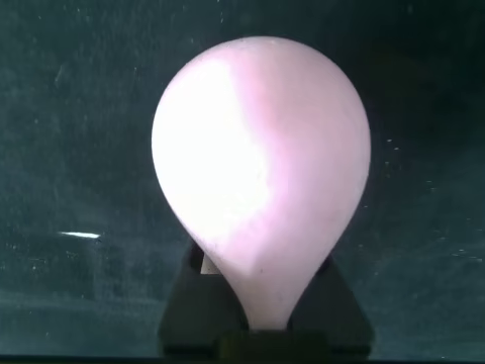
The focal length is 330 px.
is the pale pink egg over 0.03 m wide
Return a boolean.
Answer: true
